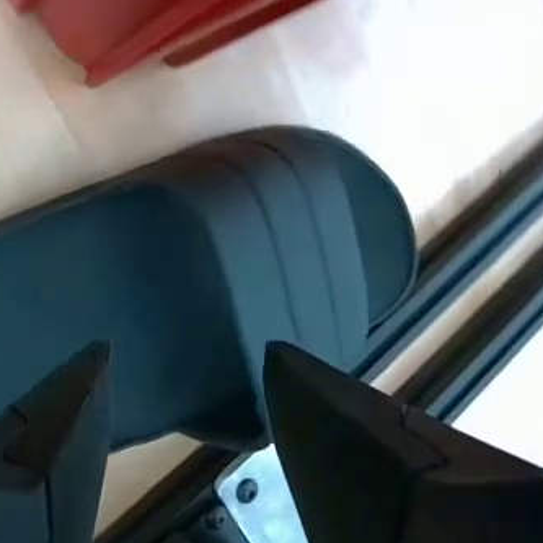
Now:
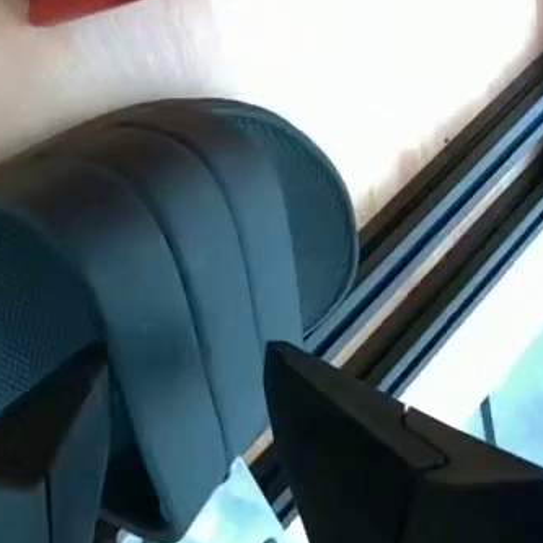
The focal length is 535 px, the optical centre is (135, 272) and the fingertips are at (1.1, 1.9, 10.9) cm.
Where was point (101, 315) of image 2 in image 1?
[222, 267]
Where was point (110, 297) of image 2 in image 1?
[227, 254]
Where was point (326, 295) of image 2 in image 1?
[392, 292]
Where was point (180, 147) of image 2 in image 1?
[272, 154]
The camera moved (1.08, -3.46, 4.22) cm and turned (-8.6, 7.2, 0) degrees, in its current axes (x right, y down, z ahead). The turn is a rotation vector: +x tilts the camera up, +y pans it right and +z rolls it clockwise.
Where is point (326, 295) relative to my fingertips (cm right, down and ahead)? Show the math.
Match in image 1: (392, 292)
Lens distortion: small
With the camera's turn undone = (392, 292) rotated by (8.6, -7.2, 0) degrees = (315, 212)
Parallax in y = 212 - 295 = -83 px
Pixels from centre = 212 - 272 = -60 px
Depth = (focal length * move down - pixels from centre * move ahead) / parallax = (535 * (-3.46) - (-60) * 4.22) / (-83) = (-1851.1 - (-253.2)) / (-83) = -1597.9 / (-83) = 19.3 cm
Right of the camera = (x - centre x) * depth / focal length = (326 - 135) * 19.3 / 535 = 6.9 cm
Down from the camera = (y - centre y) * depth / focal length = (295 - 272) * 19.3 / 535 = 0.8 cm
Offset = (right, down, depth) - fingertips = (6.9, 0.8, 19.3) - (1.1, 1.9, 10.9) = (5.8, -1.1, 8.4) cm
Would closing now pinch that exact spot? no
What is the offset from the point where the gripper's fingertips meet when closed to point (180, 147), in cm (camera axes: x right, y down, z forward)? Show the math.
Match in image 1: (272, 154)
Lens distortion: small
With the camera's turn undone = (272, 154) rotated by (8.6, -7.2, 0) degrees = (207, 70)
Parallax in y = 70 - 147 = -77 px
Pixels from centre = 70 - 272 = -202 px
Depth = (focal length * move down - pixels from centre * move ahead) / parallax = (535 * (-3.46) - (-202) * 4.22) / (-77) = (-1851.1 - (-852.44)) / (-77) = -998.66 / (-77) = 13.0 cm
Right of the camera = (x - centre x) * depth / focal length = (180 - 135) * 13.0 / 535 = 1.1 cm
Down from the camera = (y - centre y) * depth / focal length = (147 - 272) * 13.0 / 535 = -3.0 cm
Offset = (right, down, depth) - fingertips = (1.1, -3.0, 13.0) - (1.1, 1.9, 10.9) = (0.0, -4.9, 2.1) cm
Would closing now pinch that exact spot? no
